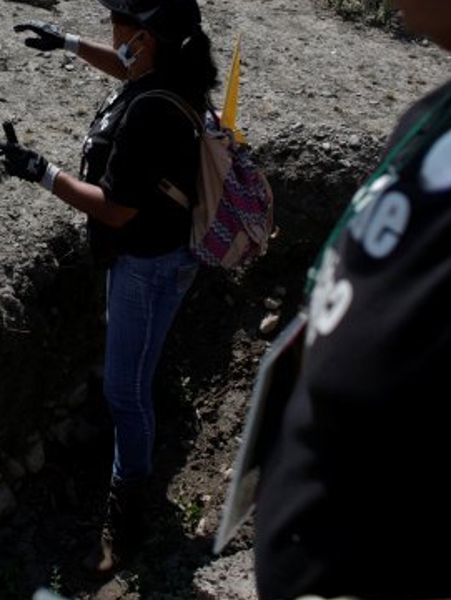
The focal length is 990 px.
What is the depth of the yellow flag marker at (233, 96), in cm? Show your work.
Edge pixels: (234, 39), (239, 143)
Real span across the view ≈ 30.1 cm
Span in pixels = √((239 - 234)² + (143 - 39)²) = 104 px
Distance = focal length · real span / span in pixels = 990 · 30.1 / 104 = 286.5 cm
